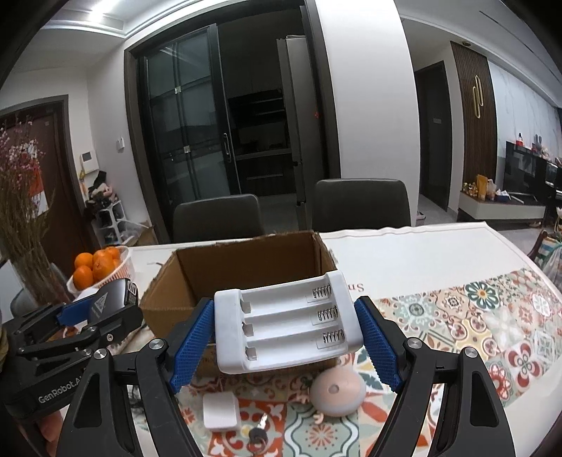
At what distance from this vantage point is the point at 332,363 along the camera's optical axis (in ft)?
0.83

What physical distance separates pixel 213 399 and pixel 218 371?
44 mm

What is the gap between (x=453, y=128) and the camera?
178.6 cm

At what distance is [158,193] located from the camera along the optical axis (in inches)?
63.19

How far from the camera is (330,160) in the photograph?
1.32 metres

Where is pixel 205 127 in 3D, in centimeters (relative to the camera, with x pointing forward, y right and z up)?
(134.2, -57.1, 82.9)

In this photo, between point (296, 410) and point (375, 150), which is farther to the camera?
point (375, 150)

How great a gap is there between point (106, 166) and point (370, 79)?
7.307ft

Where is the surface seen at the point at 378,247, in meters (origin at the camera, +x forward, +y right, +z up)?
(0.531, 0.248, -0.014)

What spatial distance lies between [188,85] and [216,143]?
54.7 cm

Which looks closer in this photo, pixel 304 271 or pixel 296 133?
pixel 304 271

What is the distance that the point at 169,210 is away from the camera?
1.68 m

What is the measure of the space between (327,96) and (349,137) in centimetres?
30.1

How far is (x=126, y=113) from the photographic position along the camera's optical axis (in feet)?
3.83

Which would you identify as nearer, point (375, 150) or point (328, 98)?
point (328, 98)

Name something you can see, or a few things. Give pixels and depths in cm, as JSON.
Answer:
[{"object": "white battery charger", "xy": [286, 329], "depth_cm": 10.8}, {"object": "beige round gadget", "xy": [337, 388], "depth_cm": 20.9}]

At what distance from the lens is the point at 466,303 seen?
300mm

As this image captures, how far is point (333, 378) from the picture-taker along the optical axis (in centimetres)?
22.3
